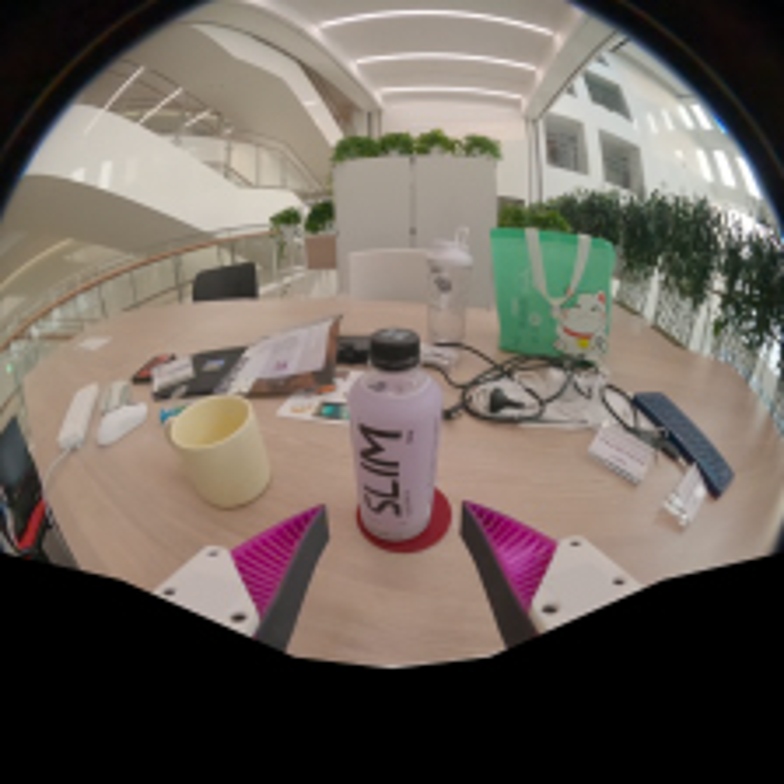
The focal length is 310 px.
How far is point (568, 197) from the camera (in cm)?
352.1
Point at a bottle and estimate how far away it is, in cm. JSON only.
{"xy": [397, 407], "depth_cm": 17.8}
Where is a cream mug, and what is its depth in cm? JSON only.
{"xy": [218, 446], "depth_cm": 23.3}
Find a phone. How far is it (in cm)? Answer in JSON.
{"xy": [337, 411], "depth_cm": 42.3}
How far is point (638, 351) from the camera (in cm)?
65.9
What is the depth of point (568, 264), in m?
0.465
